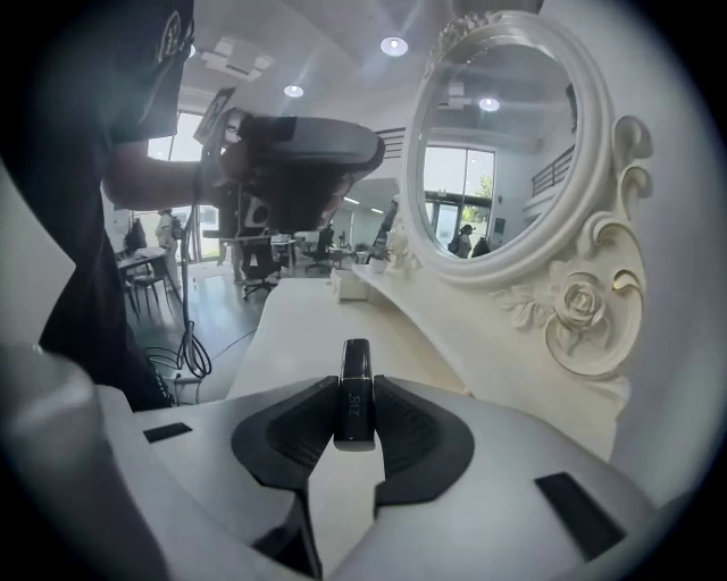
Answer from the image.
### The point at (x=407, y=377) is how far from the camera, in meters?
The camera is 0.263 m from the point at (x=407, y=377).

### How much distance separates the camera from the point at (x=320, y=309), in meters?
Roughly 0.470 m.

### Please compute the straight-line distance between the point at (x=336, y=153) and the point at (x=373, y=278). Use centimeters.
They're about 40.2 cm apart.

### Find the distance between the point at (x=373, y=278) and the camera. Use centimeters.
The point at (x=373, y=278) sits about 49.1 cm away.

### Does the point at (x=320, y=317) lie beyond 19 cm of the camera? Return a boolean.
true

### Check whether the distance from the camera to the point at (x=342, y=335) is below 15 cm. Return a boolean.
false

